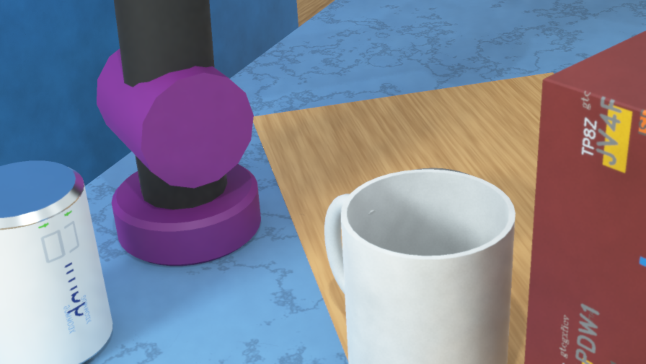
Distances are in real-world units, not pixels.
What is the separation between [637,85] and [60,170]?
13.06 inches

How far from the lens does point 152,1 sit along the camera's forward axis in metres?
0.581

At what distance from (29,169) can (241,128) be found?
0.472 feet

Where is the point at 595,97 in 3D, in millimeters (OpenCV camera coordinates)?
(106, -33, 365)

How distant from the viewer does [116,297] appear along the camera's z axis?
24.57 inches

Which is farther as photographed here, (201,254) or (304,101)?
(304,101)

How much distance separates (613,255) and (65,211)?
11.56 inches

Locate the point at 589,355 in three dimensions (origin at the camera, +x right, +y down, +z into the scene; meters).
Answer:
(0.119, 0.077, 0.418)

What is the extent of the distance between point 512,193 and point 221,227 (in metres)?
0.225

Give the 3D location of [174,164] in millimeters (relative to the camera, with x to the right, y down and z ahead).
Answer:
(-97, -12, 615)

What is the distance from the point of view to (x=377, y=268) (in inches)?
18.24

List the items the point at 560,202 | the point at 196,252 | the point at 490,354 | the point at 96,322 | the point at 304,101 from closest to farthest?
the point at 560,202 → the point at 490,354 → the point at 96,322 → the point at 196,252 → the point at 304,101

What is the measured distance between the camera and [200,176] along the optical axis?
629 mm

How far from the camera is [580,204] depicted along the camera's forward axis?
39.0 cm

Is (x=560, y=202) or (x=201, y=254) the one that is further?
(x=201, y=254)

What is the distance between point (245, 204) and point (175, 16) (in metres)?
0.143

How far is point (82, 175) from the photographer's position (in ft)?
3.648

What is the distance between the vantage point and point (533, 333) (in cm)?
44.2

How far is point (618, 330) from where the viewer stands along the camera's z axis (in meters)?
0.399

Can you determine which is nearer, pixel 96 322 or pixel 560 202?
pixel 560 202

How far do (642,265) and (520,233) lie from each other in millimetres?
287

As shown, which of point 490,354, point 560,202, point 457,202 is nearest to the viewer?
point 560,202

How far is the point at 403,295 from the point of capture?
463 mm
